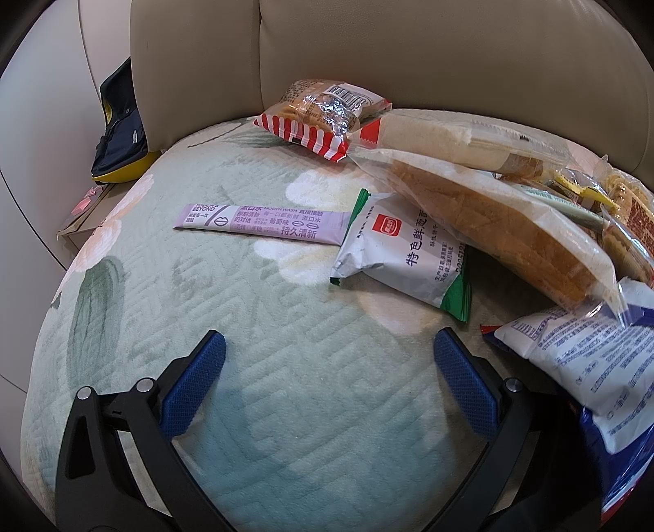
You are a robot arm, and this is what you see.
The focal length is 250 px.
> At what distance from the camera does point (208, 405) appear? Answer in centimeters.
Around 9.3 centimeters.
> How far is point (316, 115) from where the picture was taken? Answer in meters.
Somewhere near 0.194 meters.
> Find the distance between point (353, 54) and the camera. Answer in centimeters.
Around 22.8 centimeters.
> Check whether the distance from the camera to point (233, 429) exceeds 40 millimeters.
yes
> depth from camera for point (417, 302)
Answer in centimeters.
I'd say 11.7 centimeters.
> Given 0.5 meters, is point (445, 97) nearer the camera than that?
yes
